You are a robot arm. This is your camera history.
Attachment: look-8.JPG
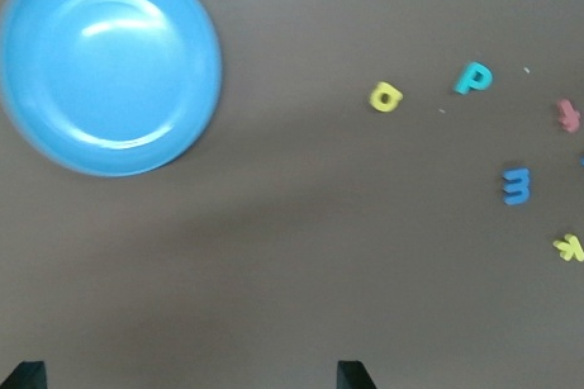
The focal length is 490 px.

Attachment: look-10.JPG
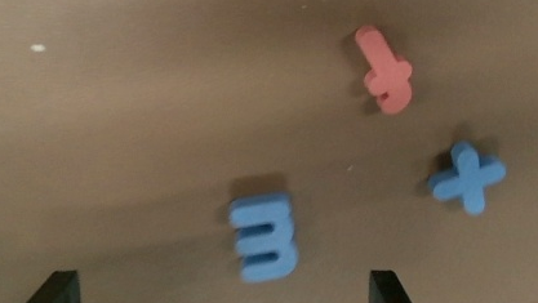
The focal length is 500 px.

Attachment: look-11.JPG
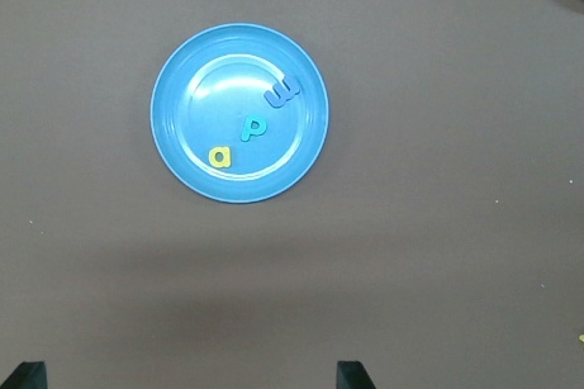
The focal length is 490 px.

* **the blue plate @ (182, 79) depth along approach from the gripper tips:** 40 centimetres
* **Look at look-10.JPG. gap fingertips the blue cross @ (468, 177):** 11 centimetres
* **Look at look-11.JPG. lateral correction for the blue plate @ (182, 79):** left
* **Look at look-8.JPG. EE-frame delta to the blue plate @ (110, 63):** 10 centimetres left, 15 centimetres up and 31 centimetres forward
